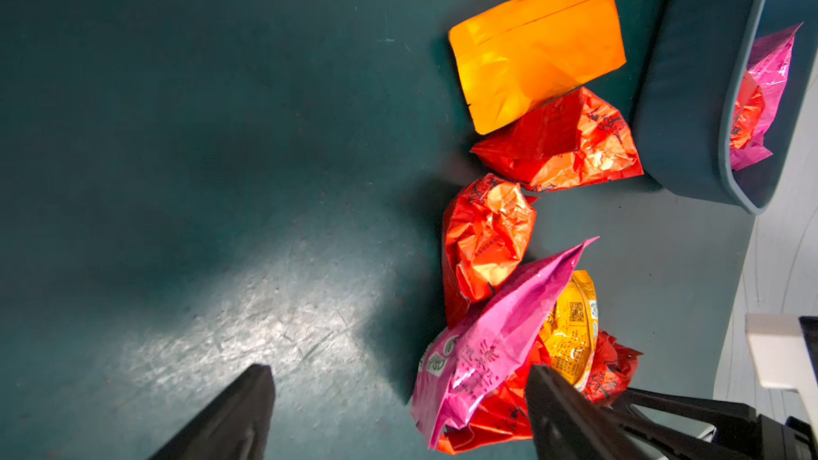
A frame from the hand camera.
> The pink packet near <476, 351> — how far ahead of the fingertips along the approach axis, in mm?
43
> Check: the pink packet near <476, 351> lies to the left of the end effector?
No.
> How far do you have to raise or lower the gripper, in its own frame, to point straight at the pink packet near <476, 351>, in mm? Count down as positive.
36
